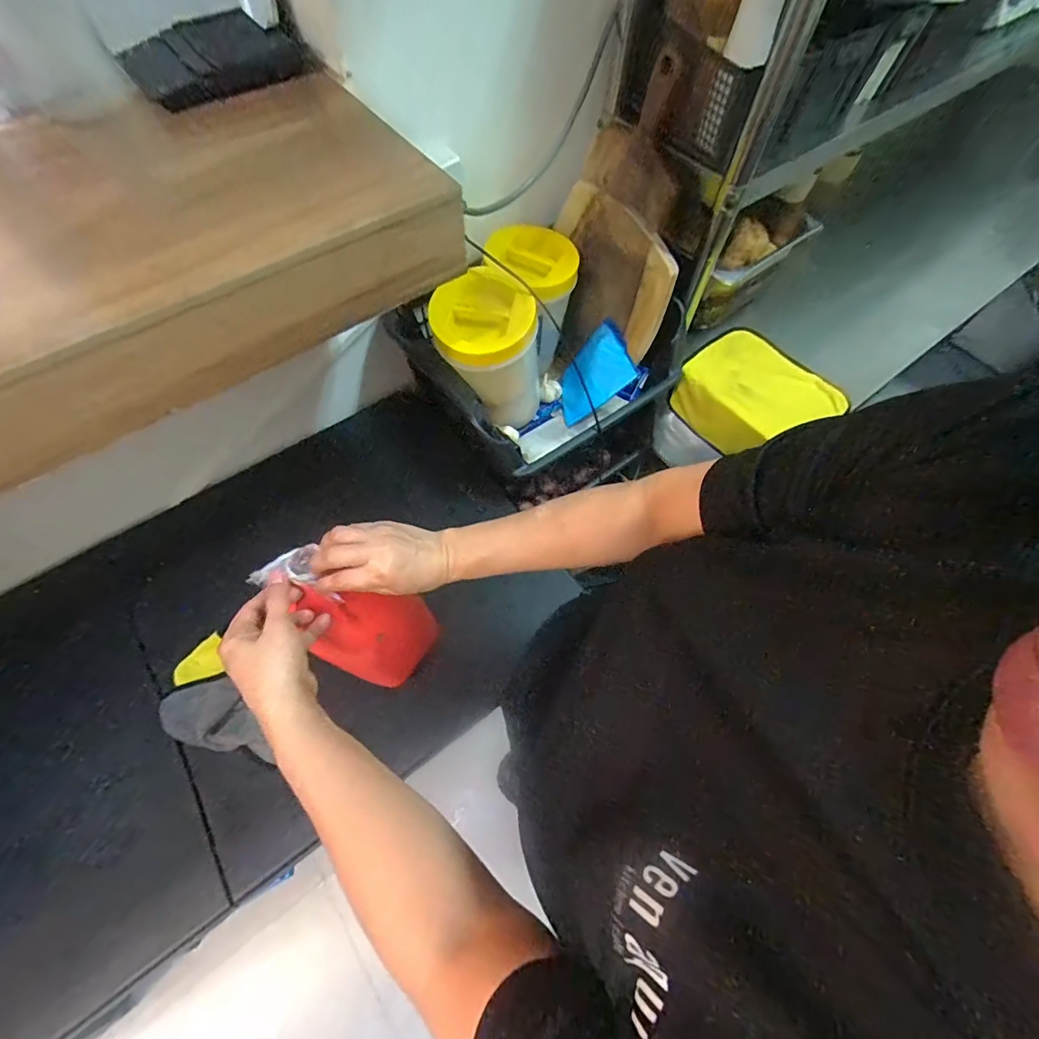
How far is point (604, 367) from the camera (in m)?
0.835
